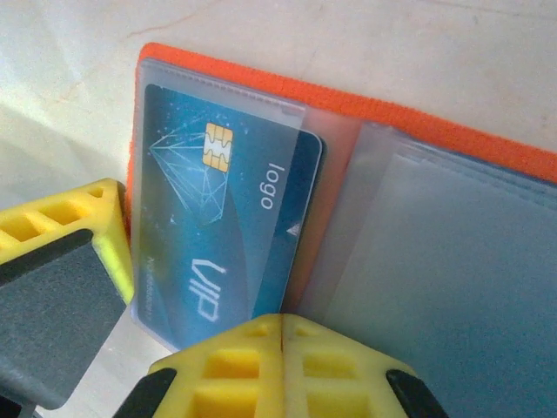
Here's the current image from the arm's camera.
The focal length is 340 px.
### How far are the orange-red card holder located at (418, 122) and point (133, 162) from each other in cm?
approx 8.9 centimetres

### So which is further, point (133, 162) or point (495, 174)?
Point (133, 162).

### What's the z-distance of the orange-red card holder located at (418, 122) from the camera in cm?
Around 7.2 centimetres.

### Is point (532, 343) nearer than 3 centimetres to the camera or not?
No.

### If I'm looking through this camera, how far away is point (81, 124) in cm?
Estimated at 12.4 centimetres.

